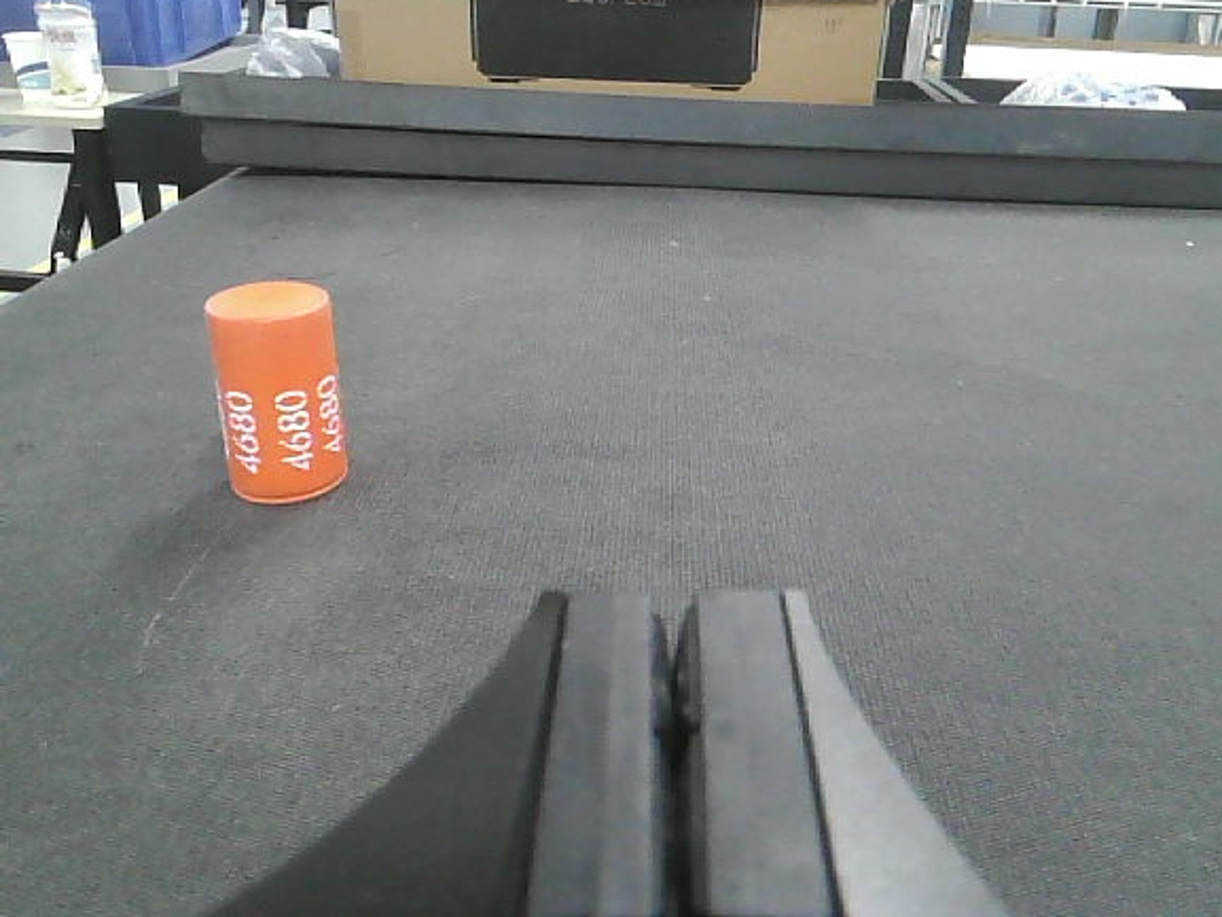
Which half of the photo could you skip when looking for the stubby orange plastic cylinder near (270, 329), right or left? right
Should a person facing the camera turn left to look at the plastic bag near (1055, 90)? yes
